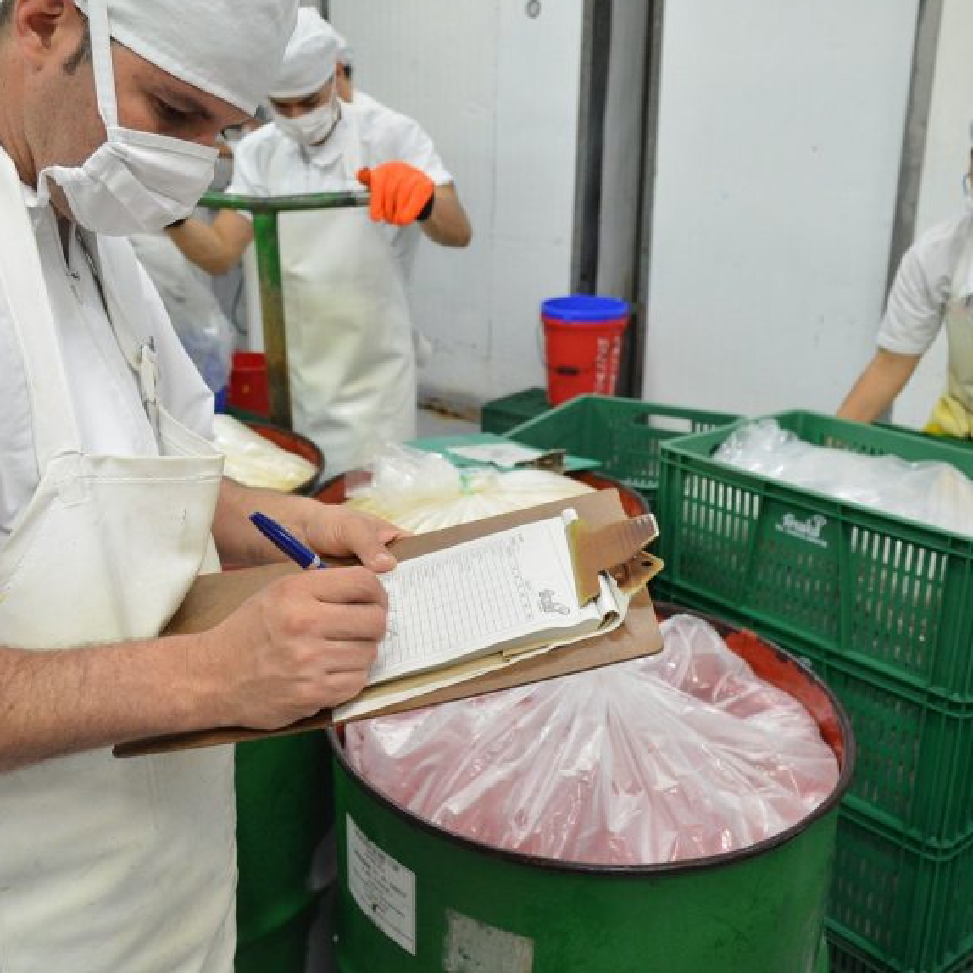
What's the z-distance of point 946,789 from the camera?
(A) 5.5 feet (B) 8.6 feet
A
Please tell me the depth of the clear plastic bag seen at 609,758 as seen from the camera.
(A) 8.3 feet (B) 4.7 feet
B
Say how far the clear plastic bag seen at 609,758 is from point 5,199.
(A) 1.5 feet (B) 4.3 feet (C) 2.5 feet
C
